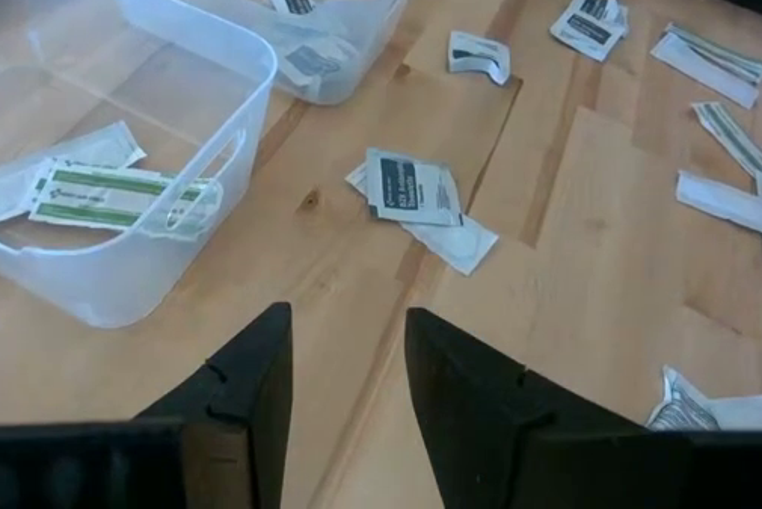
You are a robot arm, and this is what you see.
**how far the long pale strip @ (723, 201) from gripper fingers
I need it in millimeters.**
352

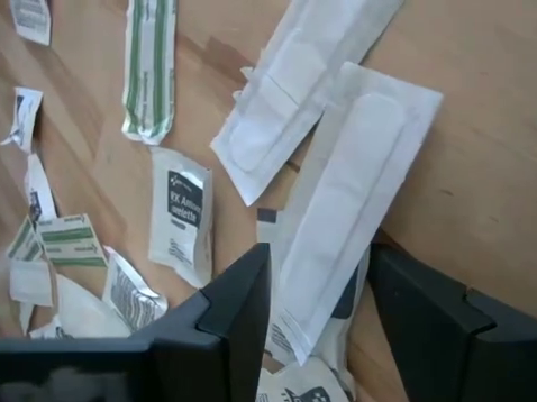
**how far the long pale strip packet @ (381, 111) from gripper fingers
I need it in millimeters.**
46

